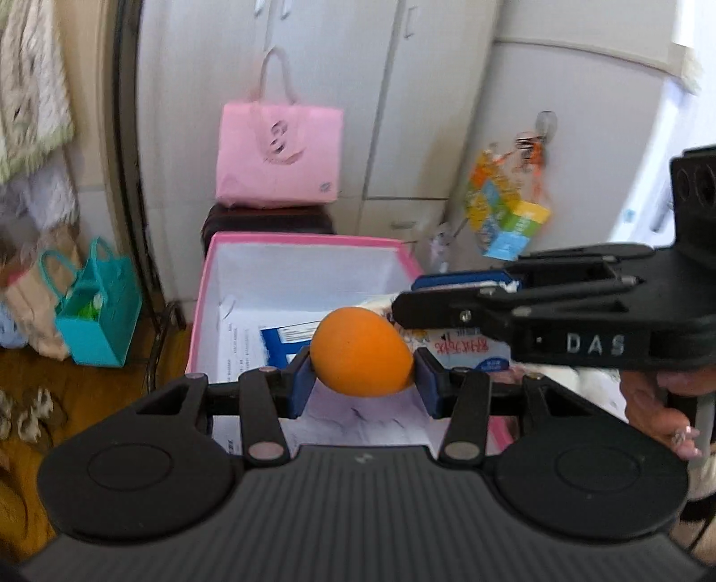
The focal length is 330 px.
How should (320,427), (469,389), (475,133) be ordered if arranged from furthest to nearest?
1. (475,133)
2. (320,427)
3. (469,389)

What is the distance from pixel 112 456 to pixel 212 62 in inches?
35.76

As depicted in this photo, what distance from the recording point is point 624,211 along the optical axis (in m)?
0.545

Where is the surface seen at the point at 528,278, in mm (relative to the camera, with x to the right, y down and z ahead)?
(87, 1, 160)

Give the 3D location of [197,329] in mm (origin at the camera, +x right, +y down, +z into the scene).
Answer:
(-119, 38, 218)

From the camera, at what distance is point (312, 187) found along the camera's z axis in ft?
2.696

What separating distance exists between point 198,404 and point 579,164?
0.867m

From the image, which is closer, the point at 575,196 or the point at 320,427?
the point at 320,427

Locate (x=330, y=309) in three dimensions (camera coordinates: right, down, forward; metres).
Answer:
(-0.038, 0.040, 0.401)

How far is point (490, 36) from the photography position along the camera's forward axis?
83.2cm

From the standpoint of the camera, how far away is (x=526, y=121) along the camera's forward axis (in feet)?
2.663

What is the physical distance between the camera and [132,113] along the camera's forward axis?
0.687m

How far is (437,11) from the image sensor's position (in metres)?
0.740

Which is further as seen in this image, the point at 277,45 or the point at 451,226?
the point at 451,226

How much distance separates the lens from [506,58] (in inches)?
33.23

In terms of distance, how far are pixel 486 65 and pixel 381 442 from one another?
1178 millimetres

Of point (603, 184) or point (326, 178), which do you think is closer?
point (603, 184)

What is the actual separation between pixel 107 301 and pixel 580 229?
121.6cm

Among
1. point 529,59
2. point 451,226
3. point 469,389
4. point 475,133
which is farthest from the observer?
point 451,226

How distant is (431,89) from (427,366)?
1.016 meters

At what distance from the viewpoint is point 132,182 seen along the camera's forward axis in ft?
2.675

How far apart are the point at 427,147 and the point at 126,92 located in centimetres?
95.6

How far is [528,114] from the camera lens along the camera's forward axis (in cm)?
79.8
